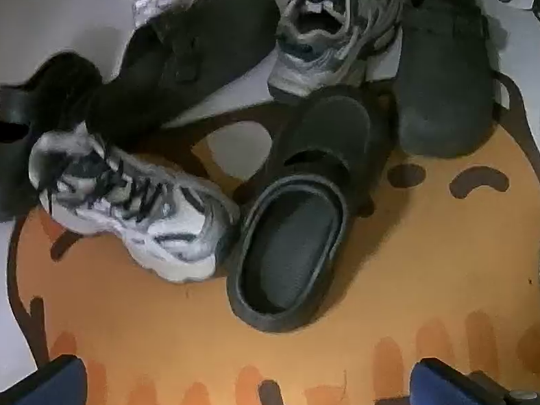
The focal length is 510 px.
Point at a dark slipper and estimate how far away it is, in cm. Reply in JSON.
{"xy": [325, 162], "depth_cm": 46.4}
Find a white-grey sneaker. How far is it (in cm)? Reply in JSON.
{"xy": [173, 221], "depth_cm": 48.6}
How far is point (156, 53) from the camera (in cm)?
57.9
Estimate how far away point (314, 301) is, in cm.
47.0
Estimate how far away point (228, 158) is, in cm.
58.3
